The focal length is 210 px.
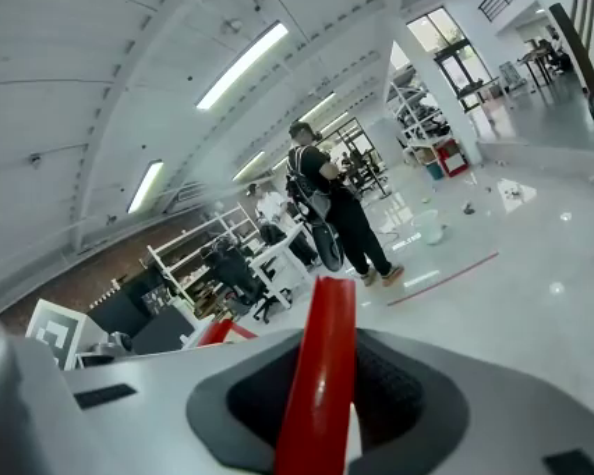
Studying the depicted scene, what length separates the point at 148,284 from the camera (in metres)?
3.592

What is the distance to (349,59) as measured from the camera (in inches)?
132.48

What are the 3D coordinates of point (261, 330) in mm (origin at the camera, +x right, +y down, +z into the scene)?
(-471, 1181, 2603)

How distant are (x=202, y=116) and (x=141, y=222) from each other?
255.4 centimetres

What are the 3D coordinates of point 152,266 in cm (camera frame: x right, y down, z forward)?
(-273.9, 55.1, 372.4)

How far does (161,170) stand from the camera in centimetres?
332.6

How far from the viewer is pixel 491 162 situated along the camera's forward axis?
2164mm

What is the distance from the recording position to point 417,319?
1197mm

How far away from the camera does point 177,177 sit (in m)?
3.897

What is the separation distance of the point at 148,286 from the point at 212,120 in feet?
10.136

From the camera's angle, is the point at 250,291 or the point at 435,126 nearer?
the point at 250,291

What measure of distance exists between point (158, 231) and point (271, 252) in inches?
125.00

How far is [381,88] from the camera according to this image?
4259mm

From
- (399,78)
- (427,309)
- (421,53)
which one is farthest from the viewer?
(399,78)

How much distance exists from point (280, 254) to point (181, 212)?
303.9 cm

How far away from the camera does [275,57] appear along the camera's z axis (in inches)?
93.92

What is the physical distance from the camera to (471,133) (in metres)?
2.342

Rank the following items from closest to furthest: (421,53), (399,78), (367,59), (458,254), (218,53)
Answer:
(458,254) < (218,53) < (421,53) < (399,78) < (367,59)

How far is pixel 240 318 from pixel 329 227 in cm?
267.0

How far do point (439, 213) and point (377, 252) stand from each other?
44.57 inches

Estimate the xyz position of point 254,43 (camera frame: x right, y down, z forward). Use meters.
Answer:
(-0.442, -1.706, 1.501)

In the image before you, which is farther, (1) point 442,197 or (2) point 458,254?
(1) point 442,197

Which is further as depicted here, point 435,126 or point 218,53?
point 435,126
